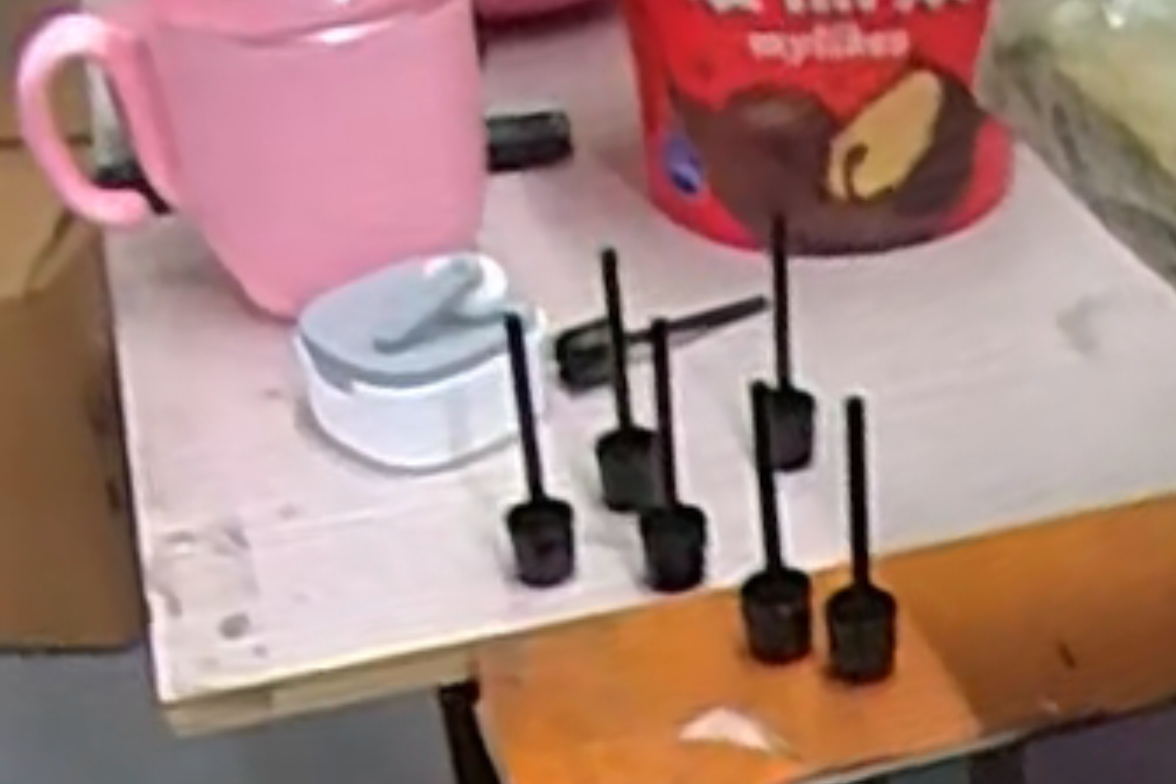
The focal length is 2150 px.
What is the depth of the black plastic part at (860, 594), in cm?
42.7
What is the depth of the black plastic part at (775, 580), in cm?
43.5
